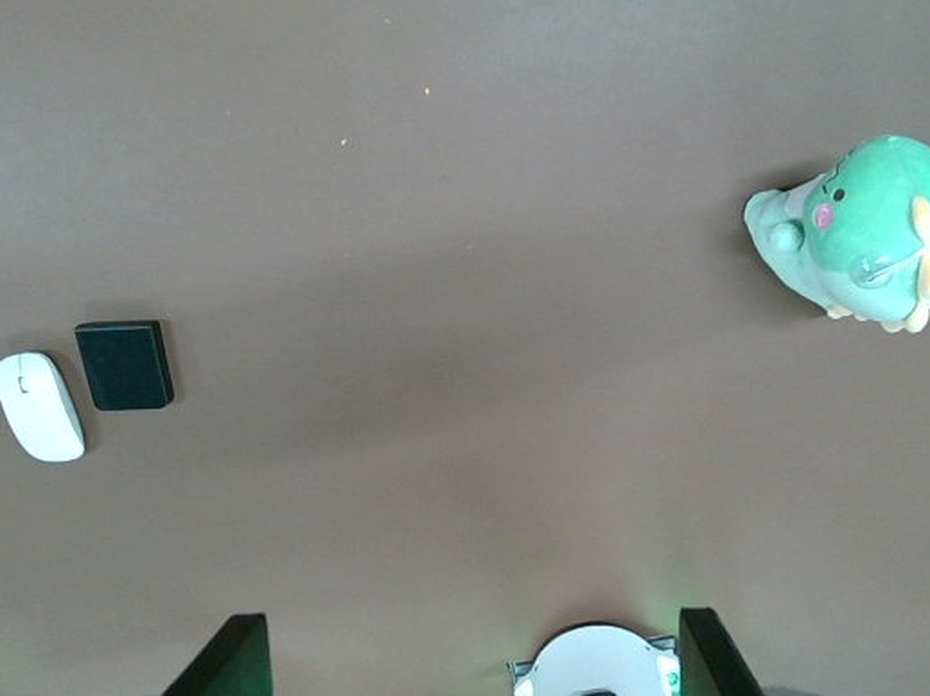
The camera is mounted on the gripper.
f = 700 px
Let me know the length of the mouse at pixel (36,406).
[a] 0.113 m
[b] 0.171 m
[a] 0.113 m
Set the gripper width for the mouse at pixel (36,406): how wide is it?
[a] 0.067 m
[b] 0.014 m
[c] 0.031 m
[a] 0.067 m
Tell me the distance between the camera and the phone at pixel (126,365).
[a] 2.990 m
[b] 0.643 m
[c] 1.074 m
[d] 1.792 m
[b] 0.643 m
